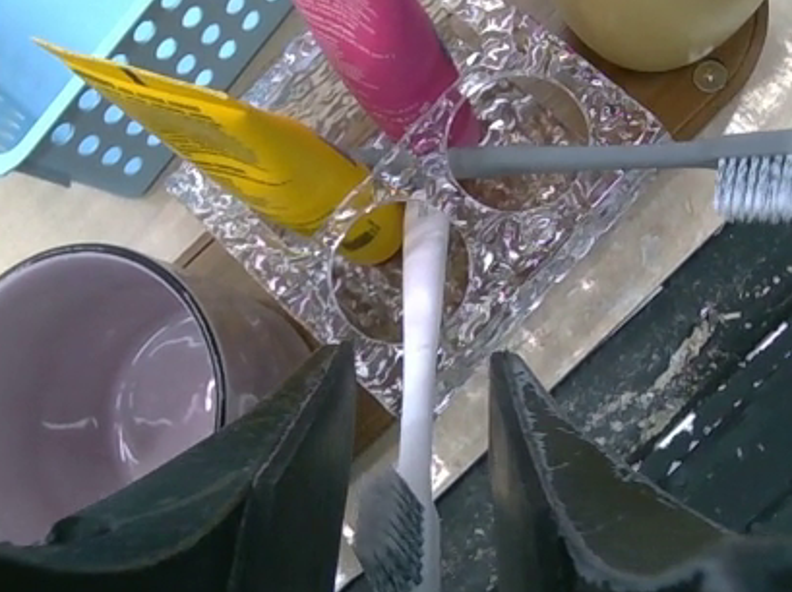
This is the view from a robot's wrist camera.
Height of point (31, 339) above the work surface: 8.9 cm
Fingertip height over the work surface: 16.4 cm
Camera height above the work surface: 31.0 cm
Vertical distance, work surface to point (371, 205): 10.3 cm
